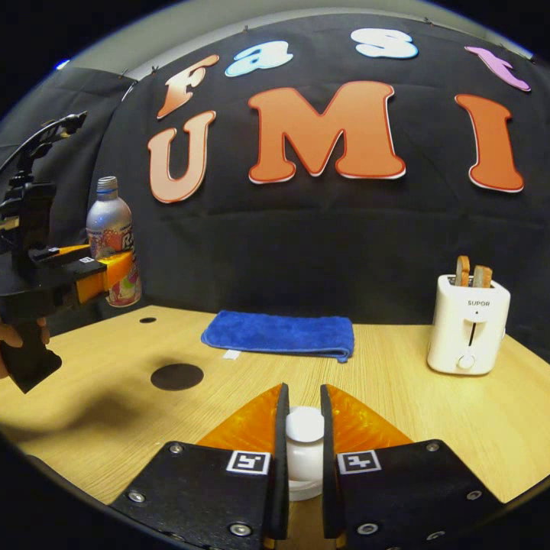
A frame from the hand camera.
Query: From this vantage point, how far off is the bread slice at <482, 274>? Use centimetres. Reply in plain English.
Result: That's 34.5 centimeters.
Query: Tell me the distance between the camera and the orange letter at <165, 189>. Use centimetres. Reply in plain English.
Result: Roughly 62.0 centimeters.
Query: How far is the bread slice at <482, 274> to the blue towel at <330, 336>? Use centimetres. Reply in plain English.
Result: That's roughly 33.8 centimeters.
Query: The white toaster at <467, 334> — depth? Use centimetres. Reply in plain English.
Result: Close to 30.0 centimeters.
